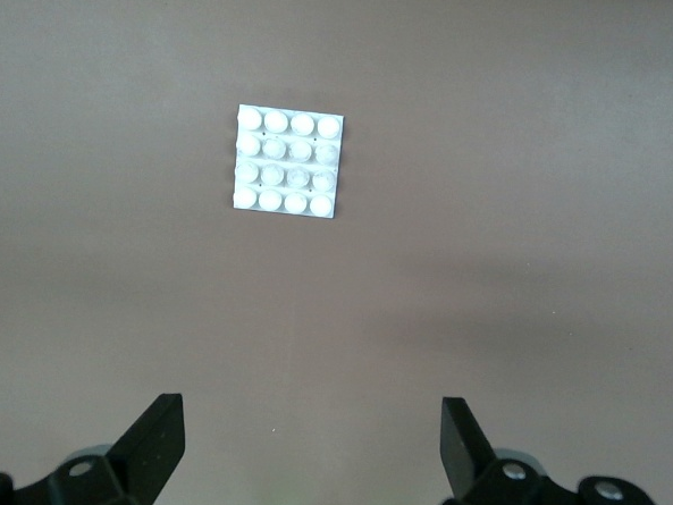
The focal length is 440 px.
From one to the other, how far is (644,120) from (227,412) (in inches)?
26.73

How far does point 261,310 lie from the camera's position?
23.60 inches

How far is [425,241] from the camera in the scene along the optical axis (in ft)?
1.89

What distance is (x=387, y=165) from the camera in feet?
1.82

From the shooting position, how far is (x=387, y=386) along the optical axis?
0.62 meters

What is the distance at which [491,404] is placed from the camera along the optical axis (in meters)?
0.63

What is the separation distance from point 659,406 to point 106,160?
835mm

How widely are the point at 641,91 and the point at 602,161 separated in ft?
0.31

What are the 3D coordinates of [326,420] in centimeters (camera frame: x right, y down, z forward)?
(-1.5, 24.2, 63.6)

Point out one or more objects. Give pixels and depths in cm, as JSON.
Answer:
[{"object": "table", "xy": [308, 418], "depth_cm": 63.5}]

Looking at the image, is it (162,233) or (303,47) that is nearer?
(303,47)

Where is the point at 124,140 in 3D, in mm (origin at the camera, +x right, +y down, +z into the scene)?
(-266, -141, 551)

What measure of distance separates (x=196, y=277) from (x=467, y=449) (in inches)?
20.59

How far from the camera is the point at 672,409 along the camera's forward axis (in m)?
0.62

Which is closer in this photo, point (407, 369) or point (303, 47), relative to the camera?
point (303, 47)

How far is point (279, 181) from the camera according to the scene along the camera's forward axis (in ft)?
1.82

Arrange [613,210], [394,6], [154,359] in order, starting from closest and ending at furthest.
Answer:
1. [394,6]
2. [613,210]
3. [154,359]

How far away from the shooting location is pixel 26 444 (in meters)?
0.65
